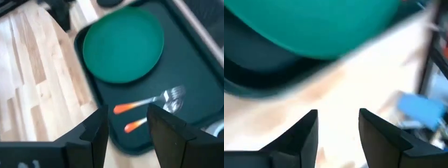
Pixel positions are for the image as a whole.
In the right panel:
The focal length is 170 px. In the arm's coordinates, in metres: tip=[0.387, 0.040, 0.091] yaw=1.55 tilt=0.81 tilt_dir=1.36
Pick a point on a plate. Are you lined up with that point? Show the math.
Plate: at (304, 21)
Spot straight below the gripper: (266, 77)
Offset right in the picture ≈ 0.048 m
Offset up in the picture ≈ 0.046 m
Picture right, in the arm's axes = (cos(yaw), sin(yaw)) = (cos(1.55), sin(1.55)) = (0.021, 1.000)
Picture up, in the arm's axes = (-sin(yaw), cos(yaw)) = (-1.000, 0.021)
Move = offset right × picture right + offset up × picture up = 0.048 × (0.021, 1.000) + 0.046 × (-1.000, 0.021) = (-0.045, 0.049) m
Target = tip + move = (0.387, 0.040) + (-0.045, 0.049) = (0.342, 0.089) m
Distance to move = √((-0.045)² + 0.049²) = 0.067 m
Lined up (within 0.02 m)? 0.067 ≥ 0.02, so no
